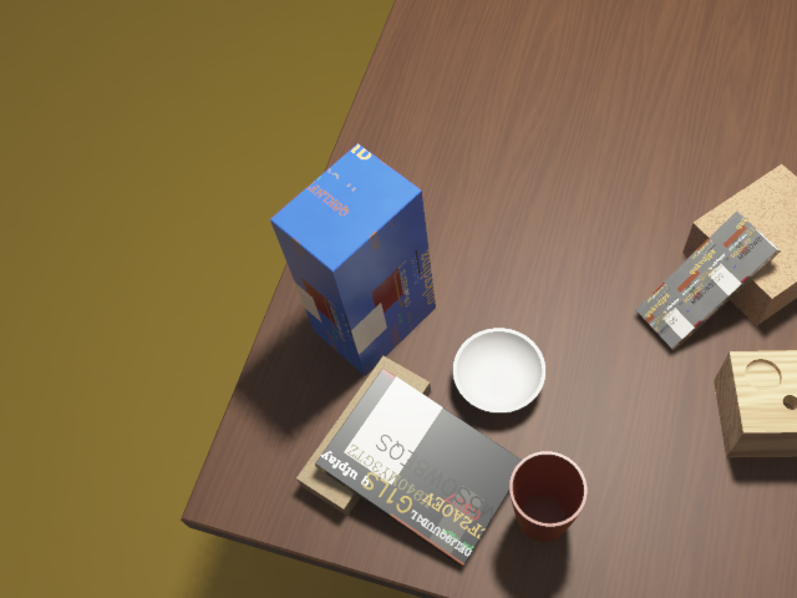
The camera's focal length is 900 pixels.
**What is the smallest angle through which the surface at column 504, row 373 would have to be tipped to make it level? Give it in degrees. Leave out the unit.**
0

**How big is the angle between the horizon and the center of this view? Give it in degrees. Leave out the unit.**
61

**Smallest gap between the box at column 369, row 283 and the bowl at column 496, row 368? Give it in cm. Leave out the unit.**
5.3

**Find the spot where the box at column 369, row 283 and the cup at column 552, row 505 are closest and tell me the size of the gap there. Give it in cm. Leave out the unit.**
17.1

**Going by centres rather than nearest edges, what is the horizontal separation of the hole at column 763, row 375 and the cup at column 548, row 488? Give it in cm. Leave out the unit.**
20.3

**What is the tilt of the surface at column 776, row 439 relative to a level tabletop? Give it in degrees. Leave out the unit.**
90

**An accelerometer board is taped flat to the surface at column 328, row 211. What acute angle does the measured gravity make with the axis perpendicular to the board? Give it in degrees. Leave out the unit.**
0

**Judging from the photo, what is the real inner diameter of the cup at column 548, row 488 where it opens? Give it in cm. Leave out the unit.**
5.3

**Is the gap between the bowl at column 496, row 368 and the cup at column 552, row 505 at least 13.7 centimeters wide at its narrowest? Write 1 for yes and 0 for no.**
0

